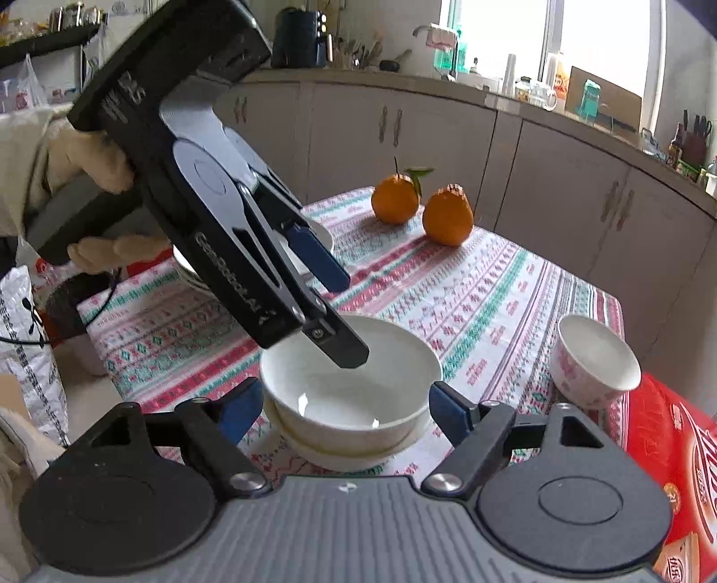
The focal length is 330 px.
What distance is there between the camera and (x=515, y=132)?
848mm

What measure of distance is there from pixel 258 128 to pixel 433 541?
170.3 centimetres

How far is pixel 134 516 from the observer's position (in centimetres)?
3.9

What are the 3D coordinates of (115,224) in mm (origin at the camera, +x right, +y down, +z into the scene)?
(-124, -44, 144)

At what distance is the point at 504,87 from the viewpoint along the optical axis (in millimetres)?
1081

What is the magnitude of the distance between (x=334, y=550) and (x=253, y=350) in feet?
0.870

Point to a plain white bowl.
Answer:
[354,394]

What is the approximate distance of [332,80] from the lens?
108.0 cm

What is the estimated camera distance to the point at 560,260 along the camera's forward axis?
95.2cm

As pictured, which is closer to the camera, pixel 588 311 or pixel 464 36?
pixel 588 311

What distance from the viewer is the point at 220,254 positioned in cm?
10.7

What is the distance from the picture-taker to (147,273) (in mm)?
364

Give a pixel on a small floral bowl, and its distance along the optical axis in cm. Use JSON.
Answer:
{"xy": [591, 359], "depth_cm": 29.4}

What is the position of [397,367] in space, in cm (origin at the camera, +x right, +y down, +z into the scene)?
(3.0, 3.6, 19.8)

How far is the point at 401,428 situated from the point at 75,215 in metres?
0.203

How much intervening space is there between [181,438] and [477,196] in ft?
3.767

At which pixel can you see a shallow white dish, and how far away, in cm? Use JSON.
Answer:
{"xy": [341, 453], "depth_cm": 14.7}

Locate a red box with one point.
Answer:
(671, 448)

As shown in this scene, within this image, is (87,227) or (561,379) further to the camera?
(561,379)

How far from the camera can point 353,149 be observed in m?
1.212
